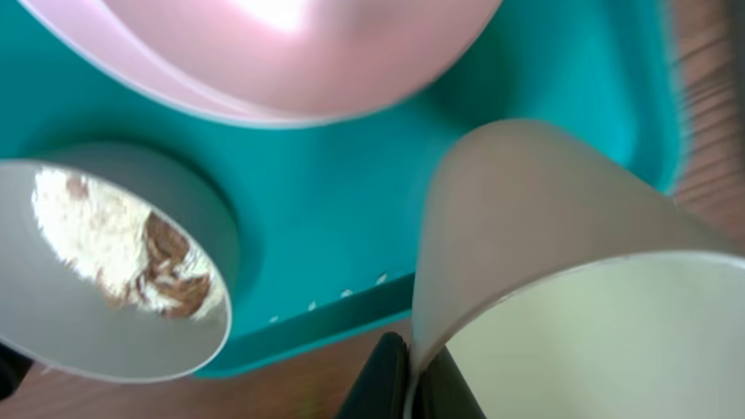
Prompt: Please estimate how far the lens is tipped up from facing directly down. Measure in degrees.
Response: ~35°

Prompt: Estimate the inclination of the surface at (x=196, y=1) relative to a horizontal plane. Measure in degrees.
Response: ~82°

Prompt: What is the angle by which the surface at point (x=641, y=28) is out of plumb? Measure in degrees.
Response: ~34°

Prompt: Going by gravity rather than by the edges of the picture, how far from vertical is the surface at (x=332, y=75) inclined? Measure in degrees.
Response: ~13°

